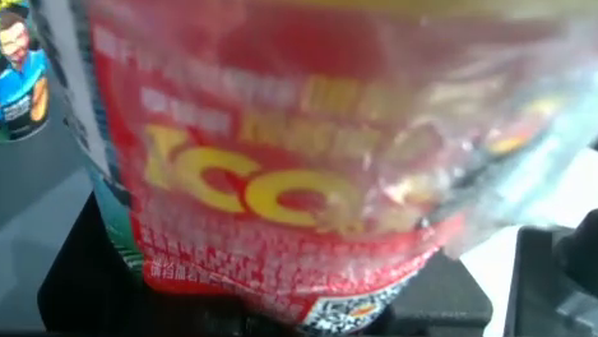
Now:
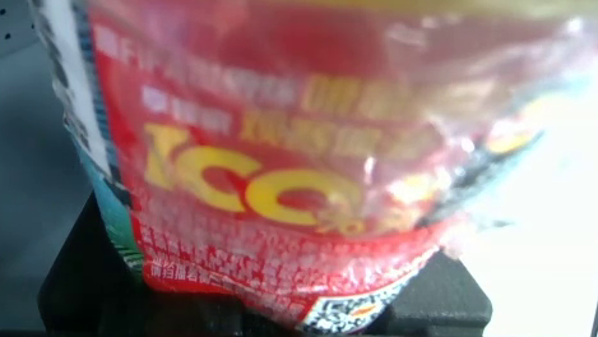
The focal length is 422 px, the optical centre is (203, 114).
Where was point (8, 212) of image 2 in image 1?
out of view
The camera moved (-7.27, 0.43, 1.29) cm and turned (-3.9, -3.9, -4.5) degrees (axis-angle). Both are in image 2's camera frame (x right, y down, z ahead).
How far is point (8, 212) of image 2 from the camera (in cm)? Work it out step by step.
Match in image 1: out of view, so can't triangulate
Depth by eye ~ 26.6 cm
